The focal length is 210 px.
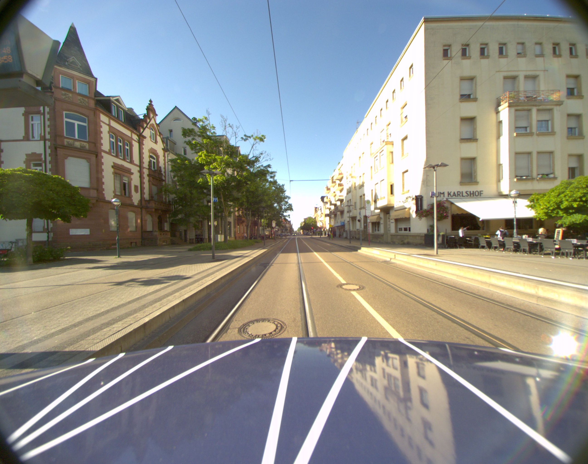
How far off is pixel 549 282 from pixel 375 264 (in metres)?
5.60

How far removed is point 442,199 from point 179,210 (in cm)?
2969

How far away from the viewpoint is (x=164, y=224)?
28.6 metres

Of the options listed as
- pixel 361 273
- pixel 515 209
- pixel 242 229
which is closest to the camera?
pixel 361 273

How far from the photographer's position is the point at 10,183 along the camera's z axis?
397 inches

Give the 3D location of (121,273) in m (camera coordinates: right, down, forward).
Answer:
(-7.24, 1.62, 8.59)

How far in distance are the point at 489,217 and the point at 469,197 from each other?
147 inches

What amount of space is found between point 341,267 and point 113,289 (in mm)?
8053

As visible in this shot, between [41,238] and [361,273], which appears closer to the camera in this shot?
[361,273]

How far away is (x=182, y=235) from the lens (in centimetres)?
3326

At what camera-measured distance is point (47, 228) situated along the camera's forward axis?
57.6 ft

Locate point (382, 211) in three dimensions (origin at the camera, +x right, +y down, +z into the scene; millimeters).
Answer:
(10867, -2913, 25738)

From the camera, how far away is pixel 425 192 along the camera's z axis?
56.0 ft

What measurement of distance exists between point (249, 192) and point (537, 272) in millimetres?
24856

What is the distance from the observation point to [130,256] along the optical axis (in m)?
15.5

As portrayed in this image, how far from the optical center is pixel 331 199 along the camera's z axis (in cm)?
6753

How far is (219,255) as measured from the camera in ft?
46.5

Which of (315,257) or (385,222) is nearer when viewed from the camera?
(315,257)

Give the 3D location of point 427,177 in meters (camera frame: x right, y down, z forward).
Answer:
(10.77, -4.60, 16.86)

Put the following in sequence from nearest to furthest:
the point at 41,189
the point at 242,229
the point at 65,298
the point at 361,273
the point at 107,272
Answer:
the point at 65,298 → the point at 361,273 → the point at 107,272 → the point at 41,189 → the point at 242,229

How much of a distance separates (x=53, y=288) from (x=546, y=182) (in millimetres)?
28988

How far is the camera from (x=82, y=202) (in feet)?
38.7

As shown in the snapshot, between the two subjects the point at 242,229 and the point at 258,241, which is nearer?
the point at 258,241
